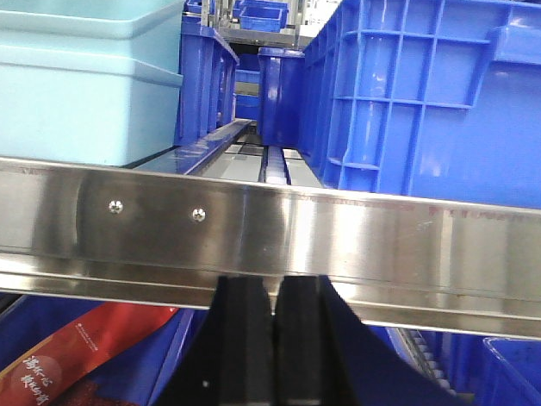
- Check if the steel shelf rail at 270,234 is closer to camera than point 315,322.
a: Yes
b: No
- b: No
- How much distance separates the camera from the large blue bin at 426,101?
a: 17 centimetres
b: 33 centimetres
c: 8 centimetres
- b: 33 centimetres
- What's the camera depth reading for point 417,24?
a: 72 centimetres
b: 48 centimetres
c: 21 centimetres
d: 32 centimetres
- d: 32 centimetres
